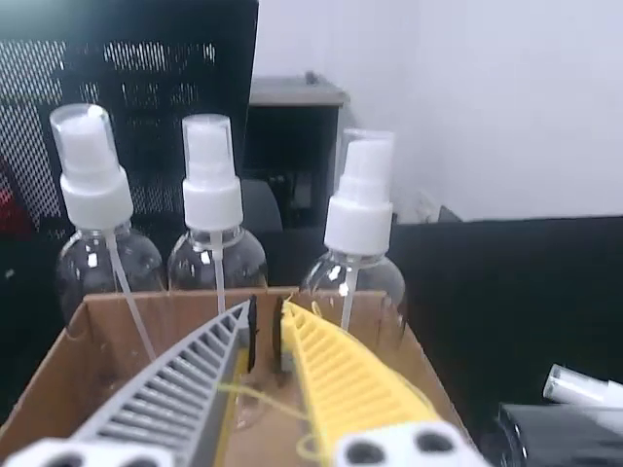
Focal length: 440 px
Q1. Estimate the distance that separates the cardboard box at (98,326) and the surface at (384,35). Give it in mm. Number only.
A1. 1623

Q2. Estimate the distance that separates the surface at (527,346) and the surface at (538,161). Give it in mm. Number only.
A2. 890

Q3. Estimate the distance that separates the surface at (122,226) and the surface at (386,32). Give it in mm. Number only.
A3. 1615

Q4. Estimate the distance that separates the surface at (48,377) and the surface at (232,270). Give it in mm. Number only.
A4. 90

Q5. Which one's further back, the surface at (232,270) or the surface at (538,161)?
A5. surface at (538,161)

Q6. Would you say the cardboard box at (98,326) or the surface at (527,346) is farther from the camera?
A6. surface at (527,346)

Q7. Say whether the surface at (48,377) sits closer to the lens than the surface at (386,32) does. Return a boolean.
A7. True

